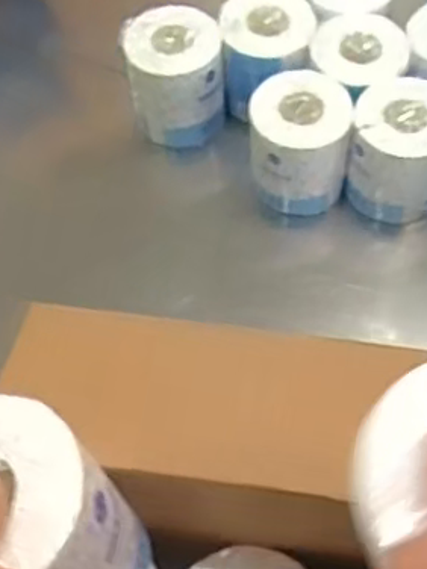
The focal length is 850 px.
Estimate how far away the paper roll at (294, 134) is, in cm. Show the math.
Edges: (300, 69), (300, 216)
Physical span ≈ 14.9 cm
Apparent span = 216 - 69 = 147 px
Distance from the camera = focal length * physical span / apparent span = 850 * 14.9 / 147 = 86.2 cm
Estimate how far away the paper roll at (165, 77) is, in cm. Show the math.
Edges: (171, 5), (172, 148)
Physical span ≈ 15.3 cm
Apparent span = sqrt((172 - 171)^2 + (148 - 5)^2) = 143 px
Distance from the camera = focal length * physical span / apparent span = 850 * 15.3 / 143 = 90.9 cm
